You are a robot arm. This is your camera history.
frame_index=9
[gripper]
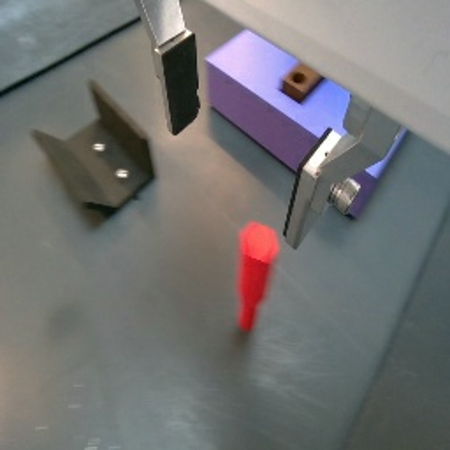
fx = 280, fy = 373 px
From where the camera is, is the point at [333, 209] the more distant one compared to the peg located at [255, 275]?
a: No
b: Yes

b

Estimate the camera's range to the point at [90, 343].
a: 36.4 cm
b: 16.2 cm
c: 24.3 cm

c

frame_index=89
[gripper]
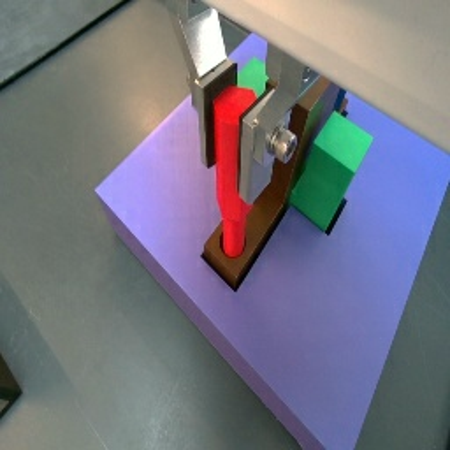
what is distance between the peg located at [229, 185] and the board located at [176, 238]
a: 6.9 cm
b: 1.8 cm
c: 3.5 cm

a

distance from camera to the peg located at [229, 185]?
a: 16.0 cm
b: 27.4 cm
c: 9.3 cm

a

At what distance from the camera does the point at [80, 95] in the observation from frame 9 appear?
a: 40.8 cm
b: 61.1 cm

a

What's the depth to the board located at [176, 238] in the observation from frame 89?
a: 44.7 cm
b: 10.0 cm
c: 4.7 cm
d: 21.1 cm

d

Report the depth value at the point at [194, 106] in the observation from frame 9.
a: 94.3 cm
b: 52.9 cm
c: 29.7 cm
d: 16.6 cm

d

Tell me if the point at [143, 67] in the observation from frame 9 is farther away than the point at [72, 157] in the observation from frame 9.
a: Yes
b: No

a

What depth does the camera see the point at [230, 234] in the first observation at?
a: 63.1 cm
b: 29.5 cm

b

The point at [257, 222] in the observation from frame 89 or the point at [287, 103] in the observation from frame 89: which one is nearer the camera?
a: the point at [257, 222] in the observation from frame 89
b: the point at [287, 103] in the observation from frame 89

b

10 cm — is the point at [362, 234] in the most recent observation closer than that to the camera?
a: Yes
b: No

b

